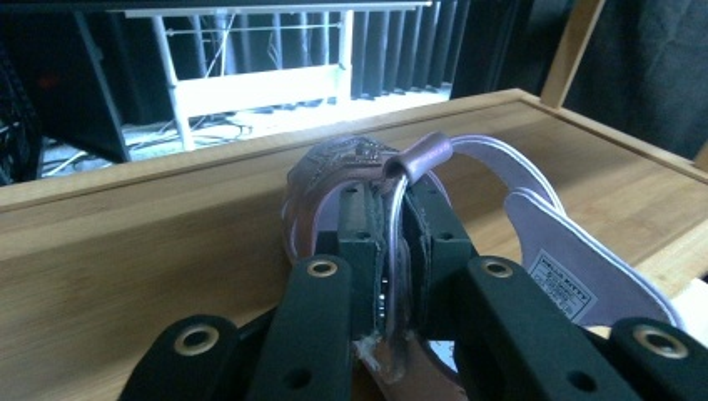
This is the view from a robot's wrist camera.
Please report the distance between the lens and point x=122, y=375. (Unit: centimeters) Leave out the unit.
12.6

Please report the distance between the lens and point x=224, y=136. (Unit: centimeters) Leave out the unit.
182.4

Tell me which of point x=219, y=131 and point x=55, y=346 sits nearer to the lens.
point x=55, y=346

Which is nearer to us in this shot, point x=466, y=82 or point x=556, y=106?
point x=556, y=106

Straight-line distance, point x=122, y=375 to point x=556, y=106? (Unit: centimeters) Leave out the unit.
38.4

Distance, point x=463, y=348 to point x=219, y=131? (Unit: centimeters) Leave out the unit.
196.3

